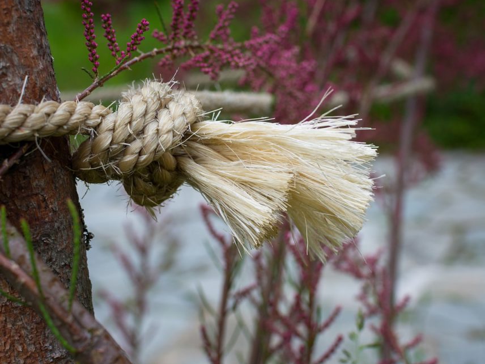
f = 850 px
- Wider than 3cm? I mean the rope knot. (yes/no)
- Yes.
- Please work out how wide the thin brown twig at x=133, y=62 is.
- To grasp the thin brown twig at x=133, y=62, the gripper must open about 0.2cm.
